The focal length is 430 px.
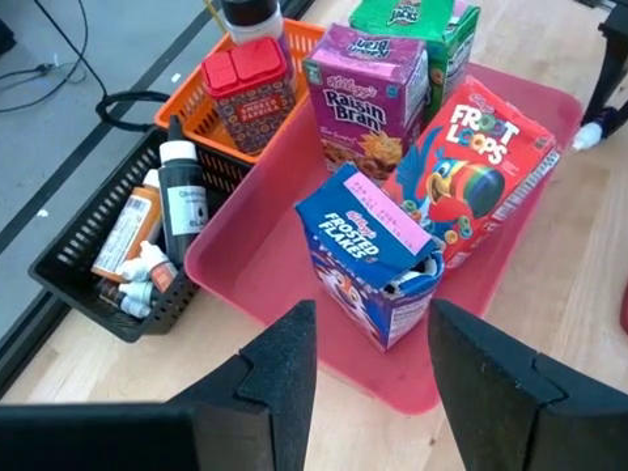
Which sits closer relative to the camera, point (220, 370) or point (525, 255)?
point (220, 370)

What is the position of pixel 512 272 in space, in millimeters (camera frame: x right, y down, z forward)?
(150, 28, 314)

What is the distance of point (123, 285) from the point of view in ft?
1.07

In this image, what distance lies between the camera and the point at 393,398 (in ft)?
0.94

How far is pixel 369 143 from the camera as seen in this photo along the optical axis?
0.31 meters

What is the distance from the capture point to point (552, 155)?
0.26 m

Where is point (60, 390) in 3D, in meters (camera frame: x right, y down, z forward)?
(-0.194, 0.119, 0.328)

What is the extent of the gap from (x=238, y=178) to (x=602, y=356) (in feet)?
0.97

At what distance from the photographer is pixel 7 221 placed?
150.0cm

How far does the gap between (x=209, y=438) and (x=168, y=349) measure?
0.32 meters

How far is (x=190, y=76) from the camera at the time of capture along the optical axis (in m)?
0.38

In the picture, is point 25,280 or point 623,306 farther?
point 25,280

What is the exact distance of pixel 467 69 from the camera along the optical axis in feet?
1.05

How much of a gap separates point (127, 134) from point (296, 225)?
4.752 feet

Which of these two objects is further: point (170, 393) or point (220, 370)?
point (170, 393)

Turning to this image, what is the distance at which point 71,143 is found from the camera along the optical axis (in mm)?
1625

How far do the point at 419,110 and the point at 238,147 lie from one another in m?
0.17

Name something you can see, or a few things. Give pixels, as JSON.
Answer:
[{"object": "green carton", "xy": [412, 20]}]
